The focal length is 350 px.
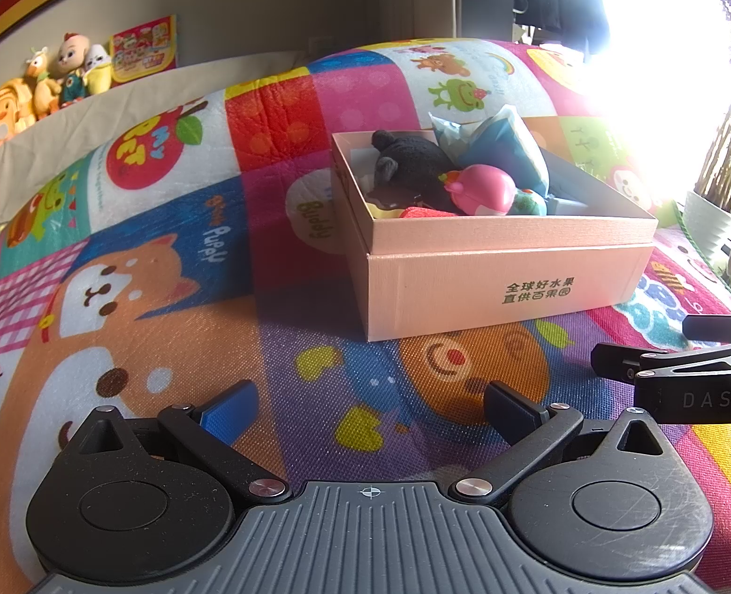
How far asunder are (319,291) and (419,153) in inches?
4.92

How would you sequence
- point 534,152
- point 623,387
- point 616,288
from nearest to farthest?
point 623,387, point 616,288, point 534,152

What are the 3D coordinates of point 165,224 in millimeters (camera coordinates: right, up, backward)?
(-204, 75, -311)

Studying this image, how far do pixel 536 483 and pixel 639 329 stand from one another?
7.82 inches

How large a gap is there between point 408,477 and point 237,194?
310mm

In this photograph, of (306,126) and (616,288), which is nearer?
(616,288)

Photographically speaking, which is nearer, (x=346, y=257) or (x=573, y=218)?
(x=573, y=218)

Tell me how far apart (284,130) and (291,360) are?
0.26 meters

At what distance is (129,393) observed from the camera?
149mm

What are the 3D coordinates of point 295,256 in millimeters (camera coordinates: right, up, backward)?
(-51, 30, -252)

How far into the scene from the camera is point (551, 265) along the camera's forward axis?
0.560 feet

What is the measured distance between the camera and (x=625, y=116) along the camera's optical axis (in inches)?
15.49

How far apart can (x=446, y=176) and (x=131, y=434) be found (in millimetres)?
207

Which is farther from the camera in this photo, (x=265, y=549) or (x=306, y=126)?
(x=306, y=126)

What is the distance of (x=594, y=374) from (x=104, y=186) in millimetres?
490

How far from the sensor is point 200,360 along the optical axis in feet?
0.56

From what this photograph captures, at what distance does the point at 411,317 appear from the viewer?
174 millimetres

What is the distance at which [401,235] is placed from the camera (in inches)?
5.81

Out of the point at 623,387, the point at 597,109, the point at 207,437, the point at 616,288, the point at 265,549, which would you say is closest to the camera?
the point at 265,549

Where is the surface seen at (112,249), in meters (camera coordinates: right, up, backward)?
(-0.250, 0.048, -0.279)

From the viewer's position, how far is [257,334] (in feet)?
0.61

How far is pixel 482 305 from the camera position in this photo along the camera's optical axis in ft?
0.58

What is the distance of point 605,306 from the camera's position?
0.661 feet
